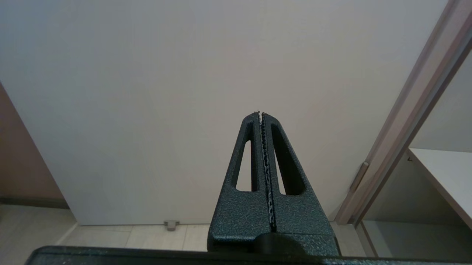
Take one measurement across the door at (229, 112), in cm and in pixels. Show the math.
Physical size ≈ 91.6 cm
Endpoints: (17, 112), (388, 112)
Apparent size = 388 - 17 = 371 px
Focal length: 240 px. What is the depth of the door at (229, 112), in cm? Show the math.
Distance = focal length × physical size / apparent size = 240 × 91.6 / 371 = 59.3 cm
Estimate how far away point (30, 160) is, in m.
0.780
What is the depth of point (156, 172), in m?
0.701
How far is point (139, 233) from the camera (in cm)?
83.8
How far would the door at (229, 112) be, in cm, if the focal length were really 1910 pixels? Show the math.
Distance = focal length × physical size / apparent size = 1910 × 91.6 / 371 = 471.6 cm
